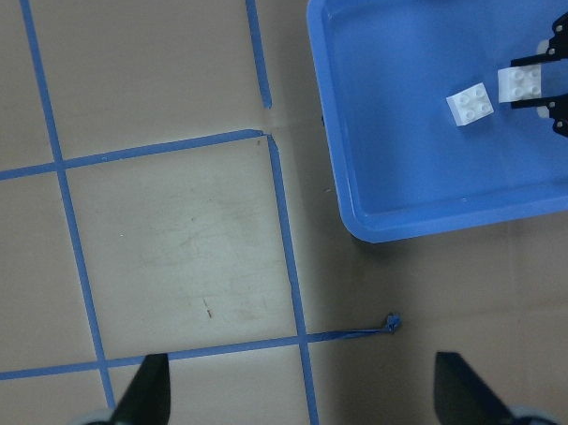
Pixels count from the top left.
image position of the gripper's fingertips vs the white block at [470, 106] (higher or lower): lower
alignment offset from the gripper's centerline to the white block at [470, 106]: right by 0.19 metres; up by 0.12 metres
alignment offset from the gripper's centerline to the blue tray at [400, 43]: right by 0.12 metres; up by 0.19 metres
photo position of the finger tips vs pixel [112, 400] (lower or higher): higher
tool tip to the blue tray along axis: 0.31 metres
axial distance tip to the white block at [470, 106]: 0.29 metres
